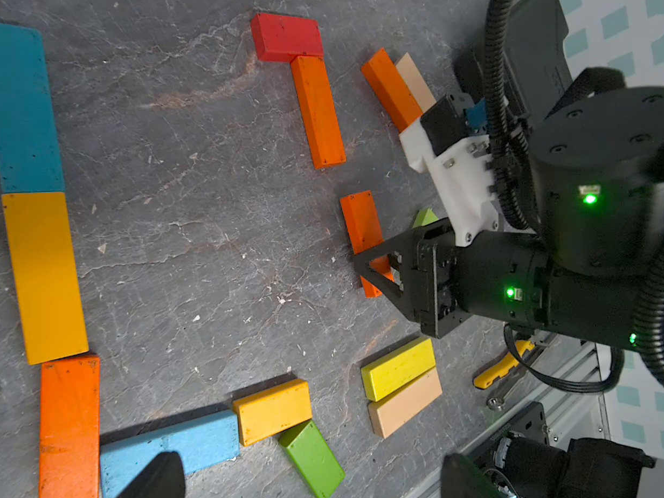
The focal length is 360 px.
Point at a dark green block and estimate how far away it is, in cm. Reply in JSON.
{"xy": [313, 460], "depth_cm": 29.1}
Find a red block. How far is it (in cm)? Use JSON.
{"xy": [286, 37], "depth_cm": 30.4}
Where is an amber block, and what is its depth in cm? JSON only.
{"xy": [271, 412], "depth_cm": 27.4}
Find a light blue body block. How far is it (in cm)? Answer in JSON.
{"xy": [201, 440], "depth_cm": 24.6}
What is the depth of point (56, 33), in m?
0.227
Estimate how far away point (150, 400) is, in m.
0.243
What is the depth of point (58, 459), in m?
0.203
